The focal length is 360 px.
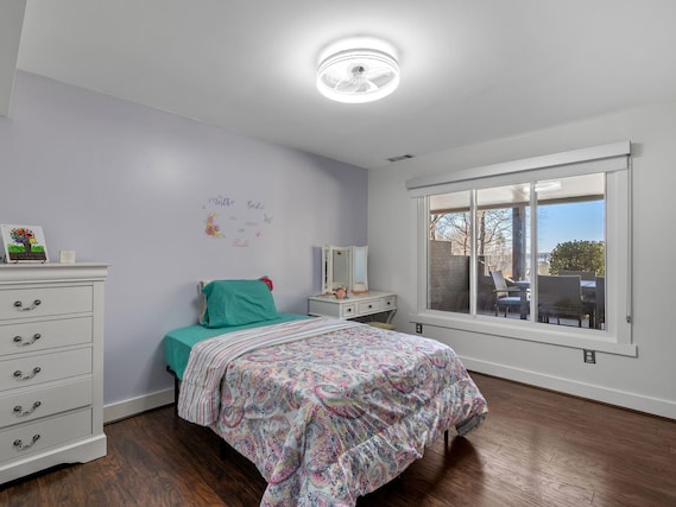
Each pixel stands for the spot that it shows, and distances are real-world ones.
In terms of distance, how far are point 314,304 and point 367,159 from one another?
5.98 feet

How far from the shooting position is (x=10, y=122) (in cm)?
209

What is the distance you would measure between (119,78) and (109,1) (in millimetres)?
795

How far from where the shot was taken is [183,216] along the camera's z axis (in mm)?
2871

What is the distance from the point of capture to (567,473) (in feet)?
6.69

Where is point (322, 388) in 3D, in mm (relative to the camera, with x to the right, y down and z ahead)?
(-72, 611, 1604)

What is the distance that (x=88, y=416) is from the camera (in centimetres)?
202

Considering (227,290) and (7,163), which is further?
(227,290)

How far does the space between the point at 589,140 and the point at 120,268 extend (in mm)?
3889

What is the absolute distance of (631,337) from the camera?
2.94 metres

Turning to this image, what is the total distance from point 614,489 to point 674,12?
2367mm

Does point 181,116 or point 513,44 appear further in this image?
point 181,116

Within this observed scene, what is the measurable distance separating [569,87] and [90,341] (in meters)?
3.47

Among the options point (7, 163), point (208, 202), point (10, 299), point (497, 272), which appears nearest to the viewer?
point (10, 299)

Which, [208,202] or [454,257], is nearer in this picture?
[208,202]

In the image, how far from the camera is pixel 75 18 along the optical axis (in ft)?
5.47

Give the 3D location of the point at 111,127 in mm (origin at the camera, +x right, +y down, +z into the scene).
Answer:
(-1638, -908, 2485)

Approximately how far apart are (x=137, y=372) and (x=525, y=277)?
3527 mm

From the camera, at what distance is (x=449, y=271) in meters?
4.14

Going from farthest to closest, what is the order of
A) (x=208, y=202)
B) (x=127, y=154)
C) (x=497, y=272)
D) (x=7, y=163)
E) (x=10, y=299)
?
(x=497, y=272), (x=208, y=202), (x=127, y=154), (x=7, y=163), (x=10, y=299)

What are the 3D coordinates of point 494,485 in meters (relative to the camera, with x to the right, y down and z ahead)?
(0.82, 1.22, 1.92)

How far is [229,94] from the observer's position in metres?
2.51

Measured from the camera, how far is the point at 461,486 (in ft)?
6.22
